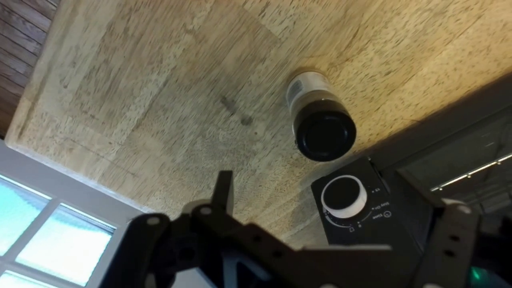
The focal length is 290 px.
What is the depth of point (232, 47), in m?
0.280
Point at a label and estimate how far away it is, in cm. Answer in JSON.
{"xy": [310, 81], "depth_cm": 26.5}
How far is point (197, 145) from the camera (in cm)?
33.9
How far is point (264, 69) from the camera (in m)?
0.291
